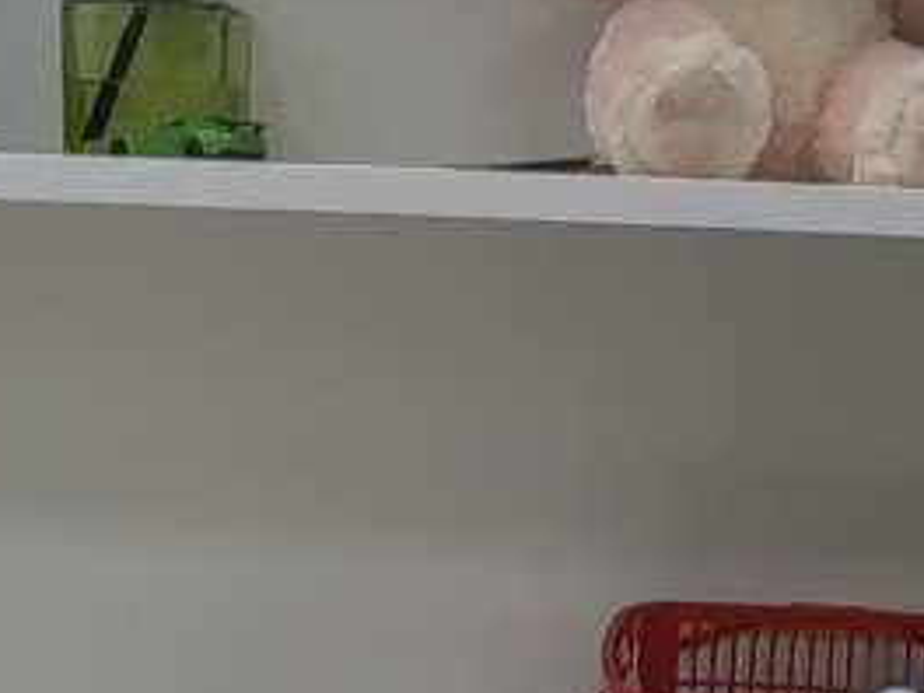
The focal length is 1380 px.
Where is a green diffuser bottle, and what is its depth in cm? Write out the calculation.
Location: (159, 64)
Edges: (64, 50), (250, 50)
Apparent span = 250 - 64 = 186 px
Real span ≈ 9.7 cm
Depth = focal length * real span / apparent span = 1380 * 9.7 / 186 = 72.0 cm
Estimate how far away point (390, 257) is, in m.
0.772
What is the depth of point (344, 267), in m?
0.774
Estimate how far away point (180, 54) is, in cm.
72.0
